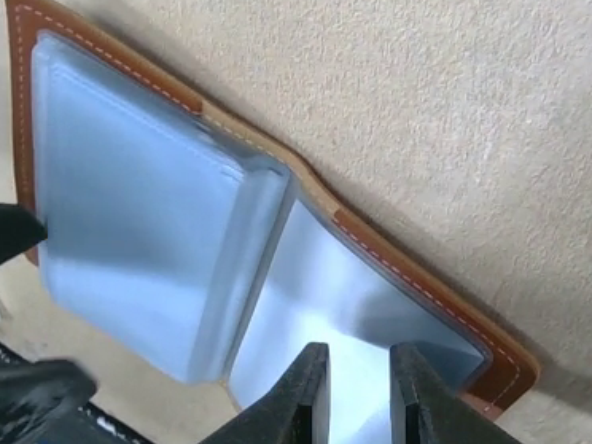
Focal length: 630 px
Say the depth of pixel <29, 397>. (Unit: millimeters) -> ~142 millimetres
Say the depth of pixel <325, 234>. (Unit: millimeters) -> ~152 millimetres
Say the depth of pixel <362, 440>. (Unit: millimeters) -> ~168 millimetres
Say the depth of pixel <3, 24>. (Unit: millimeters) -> ~210 millimetres
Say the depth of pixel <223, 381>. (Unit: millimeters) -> ~218 millimetres
